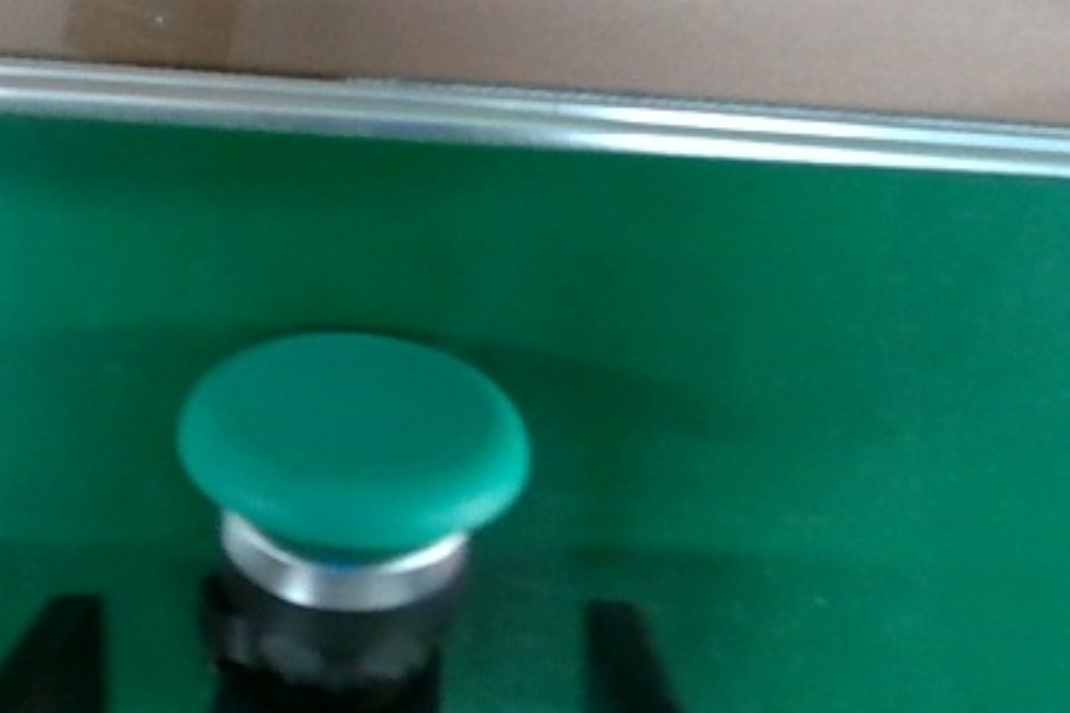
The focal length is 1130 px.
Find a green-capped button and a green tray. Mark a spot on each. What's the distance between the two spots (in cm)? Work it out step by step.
Green-capped button: pixel (356, 443), depth: about 12.9 cm
Green tray: pixel (958, 469), depth: about 14.9 cm
Gap in the image plane: about 7.9 cm
Depth gap = 14.9 - 12.9 = 2.0 cm
Total distance = sqrt(gap in the image plane^2 + depth gap^2) = sqrt(7.9^2 + 2.0^2) = 8.1 cm
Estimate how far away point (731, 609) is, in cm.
15.7
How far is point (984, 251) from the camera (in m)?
0.139
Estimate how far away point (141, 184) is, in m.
0.138
